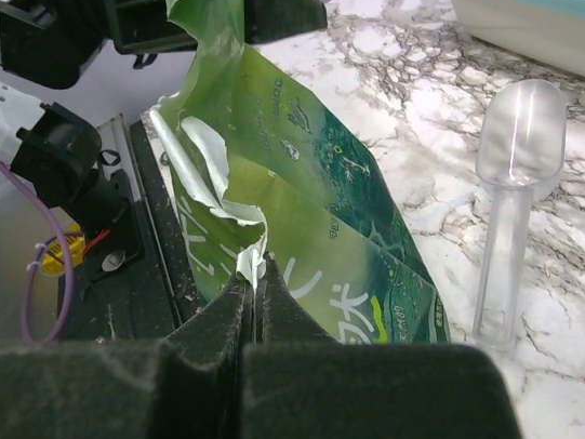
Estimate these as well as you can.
The depth of pixel <105, 329> is 16.3 in.
Of pixel <75, 66> and pixel <13, 260>, the one in front from the camera's view is pixel <75, 66>.
Pixel <576, 266> lies at roughly 11.8 in from the camera.
Looking through the camera, pixel <367, 125> is about 19.0 in away.
The depth at pixel <381, 10> is 25.8 in.
The depth at pixel <477, 276> is 12.6 in.
